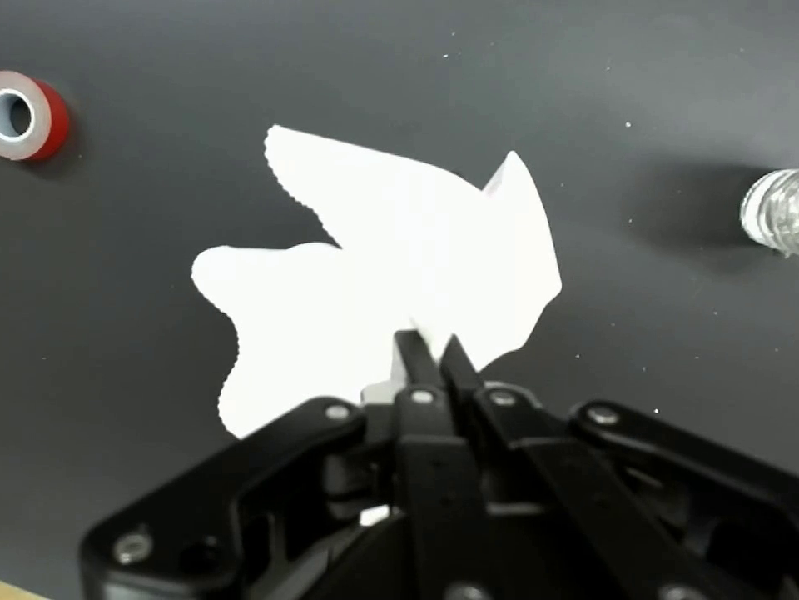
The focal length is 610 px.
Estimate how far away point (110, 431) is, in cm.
45.3
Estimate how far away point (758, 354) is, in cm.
41.0
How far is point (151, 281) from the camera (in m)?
0.423
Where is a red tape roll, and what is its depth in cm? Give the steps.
Position in the image: (6, 88)
Edges: (3, 157), (32, 79)
Size in pixels = √((32 - 3)² + (157 - 79)²) = 83 px
Real size ≈ 5.2 cm
Distance = focal length × real size / size in pixels = 610 × 5.2 / 83 = 38.2 cm
